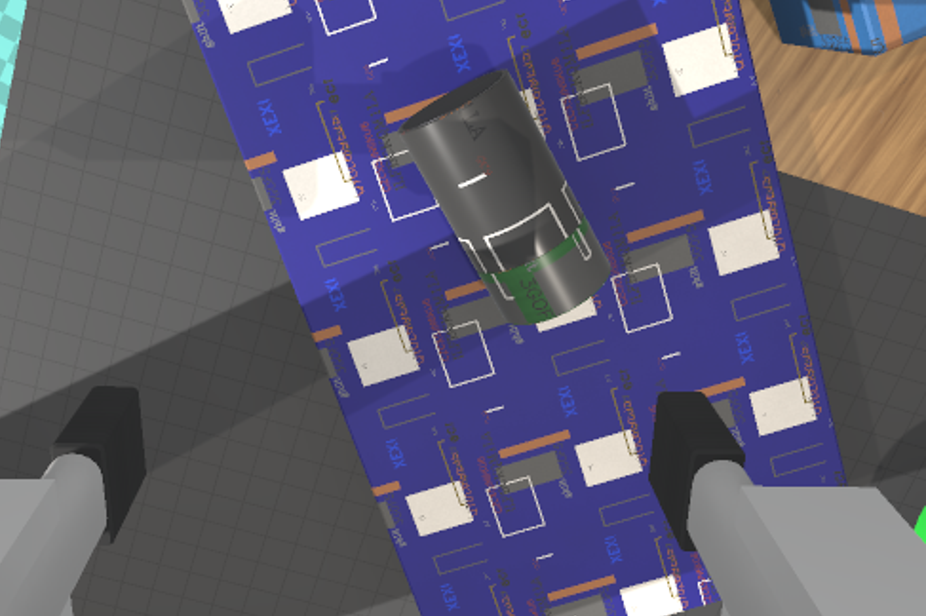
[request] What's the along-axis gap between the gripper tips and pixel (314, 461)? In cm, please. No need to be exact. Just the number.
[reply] 14
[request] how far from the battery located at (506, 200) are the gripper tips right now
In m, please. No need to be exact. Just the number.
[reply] 0.08
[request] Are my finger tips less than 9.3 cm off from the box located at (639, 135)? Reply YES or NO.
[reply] NO
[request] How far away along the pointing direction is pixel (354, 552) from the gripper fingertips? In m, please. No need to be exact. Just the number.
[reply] 0.13
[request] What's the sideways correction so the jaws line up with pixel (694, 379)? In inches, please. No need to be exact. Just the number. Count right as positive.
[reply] 4
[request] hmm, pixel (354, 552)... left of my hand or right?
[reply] left
